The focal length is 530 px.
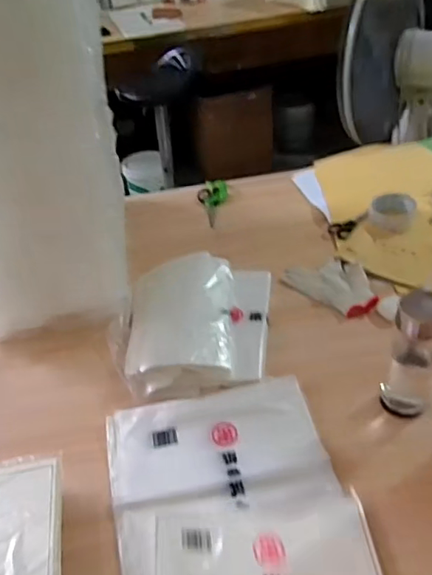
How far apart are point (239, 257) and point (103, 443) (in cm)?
51.2

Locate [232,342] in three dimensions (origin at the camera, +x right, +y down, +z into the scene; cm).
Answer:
(2.8, 9.3, 89.1)

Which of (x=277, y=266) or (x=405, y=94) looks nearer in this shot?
(x=277, y=266)

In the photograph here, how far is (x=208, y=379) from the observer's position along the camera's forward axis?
2.783 ft

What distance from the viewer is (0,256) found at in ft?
2.91

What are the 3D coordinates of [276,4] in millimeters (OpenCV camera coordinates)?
(271, -1283, 2552)

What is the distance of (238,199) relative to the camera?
128.0cm

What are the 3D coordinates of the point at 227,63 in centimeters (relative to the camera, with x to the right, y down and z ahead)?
(5.0, -101.7, 252.4)

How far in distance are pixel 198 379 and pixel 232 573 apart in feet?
1.05

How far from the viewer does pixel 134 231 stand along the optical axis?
3.900 feet

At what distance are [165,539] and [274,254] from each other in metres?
0.65

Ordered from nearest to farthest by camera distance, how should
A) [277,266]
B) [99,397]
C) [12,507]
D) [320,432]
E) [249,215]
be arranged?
[12,507]
[320,432]
[99,397]
[277,266]
[249,215]

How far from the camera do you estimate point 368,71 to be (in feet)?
4.63

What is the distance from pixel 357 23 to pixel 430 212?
0.47m

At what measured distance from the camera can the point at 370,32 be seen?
1.36 m

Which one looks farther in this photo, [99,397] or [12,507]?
[99,397]

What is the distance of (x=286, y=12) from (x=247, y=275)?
192.2 cm

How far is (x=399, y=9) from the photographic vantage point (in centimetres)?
136.8

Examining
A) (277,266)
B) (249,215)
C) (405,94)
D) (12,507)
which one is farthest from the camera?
(405,94)

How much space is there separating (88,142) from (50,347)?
38.2cm

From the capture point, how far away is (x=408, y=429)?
0.75 meters

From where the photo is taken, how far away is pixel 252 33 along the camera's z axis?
2451 millimetres

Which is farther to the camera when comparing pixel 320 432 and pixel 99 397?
pixel 99 397
